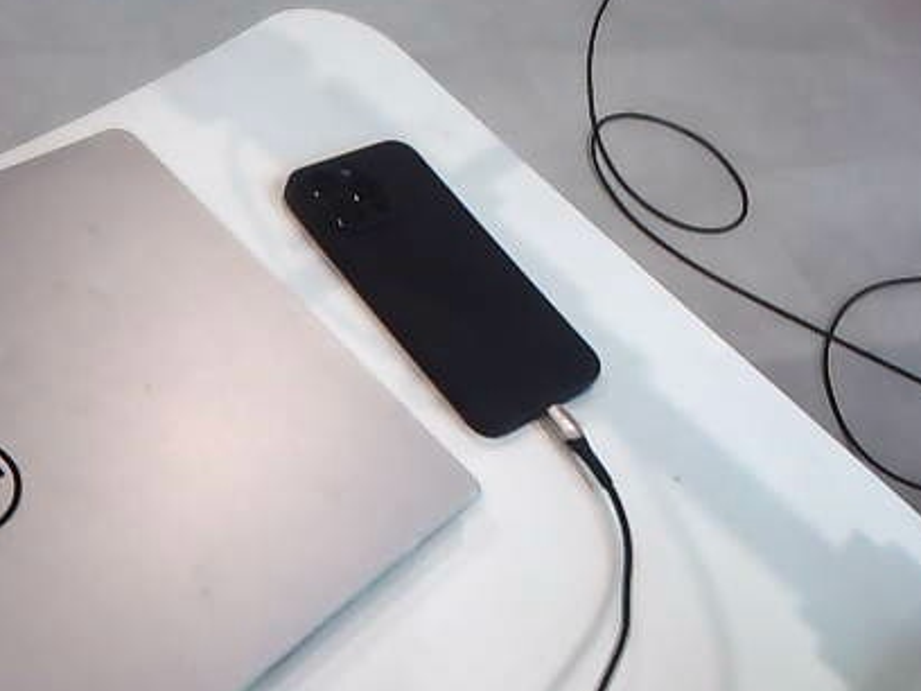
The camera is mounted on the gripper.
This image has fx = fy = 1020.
### If a tool must reach the black phone at x=481, y=333 from the side facing the silver laptop at x=16, y=445, is that left or right, from the camera's view?
a: left
b: right
a: left

### In a mirror-image copy of the picture, is the black phone at x=481, y=333 farther left than the silver laptop at x=16, y=445?
a: no
b: yes
b: yes

